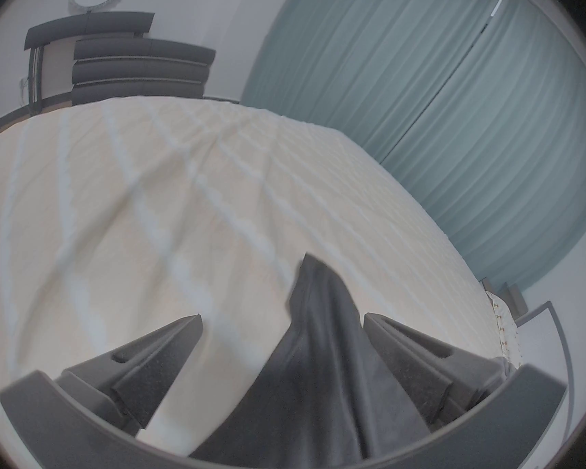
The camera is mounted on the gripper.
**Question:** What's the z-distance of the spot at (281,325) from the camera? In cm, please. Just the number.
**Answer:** 13.4

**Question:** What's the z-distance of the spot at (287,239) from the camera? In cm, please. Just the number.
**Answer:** 19.4

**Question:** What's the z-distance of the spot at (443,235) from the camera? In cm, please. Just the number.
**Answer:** 80.6

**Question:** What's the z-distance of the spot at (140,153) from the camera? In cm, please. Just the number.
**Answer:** 15.7

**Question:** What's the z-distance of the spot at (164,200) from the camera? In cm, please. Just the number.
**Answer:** 14.3

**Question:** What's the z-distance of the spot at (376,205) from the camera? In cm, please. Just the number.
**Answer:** 42.5

